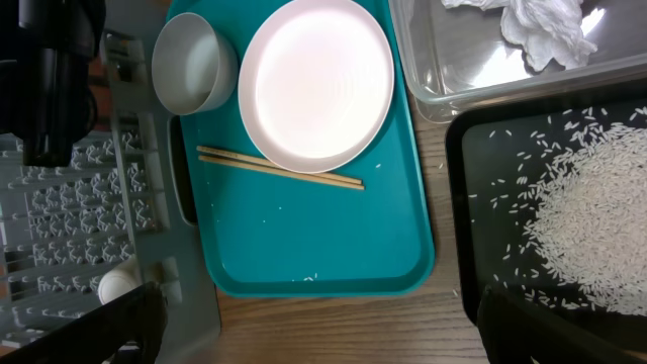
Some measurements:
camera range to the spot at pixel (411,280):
12.7 in
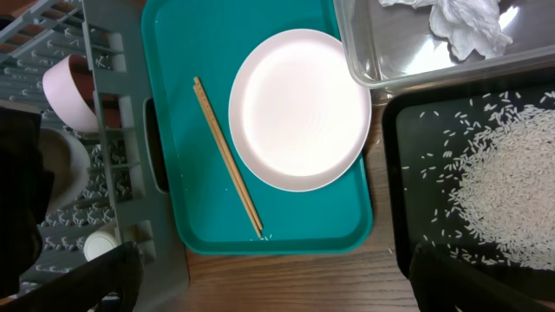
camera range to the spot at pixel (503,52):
9.3 in
